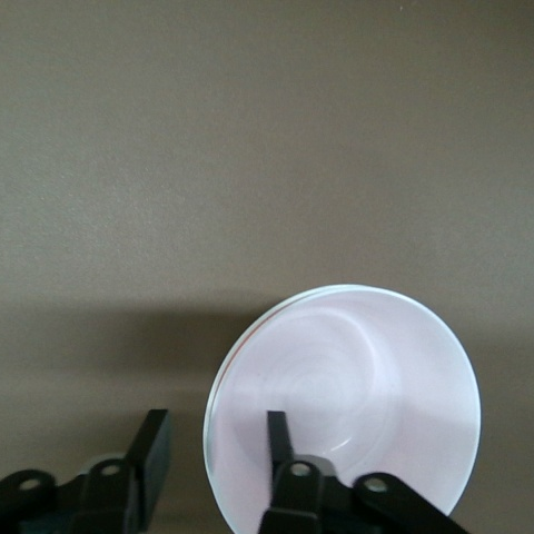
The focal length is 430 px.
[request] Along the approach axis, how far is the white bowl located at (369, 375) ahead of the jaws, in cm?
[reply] About 4.3 cm along the axis.
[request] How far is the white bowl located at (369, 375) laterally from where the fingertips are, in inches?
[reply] 2.8 in to the right or so.
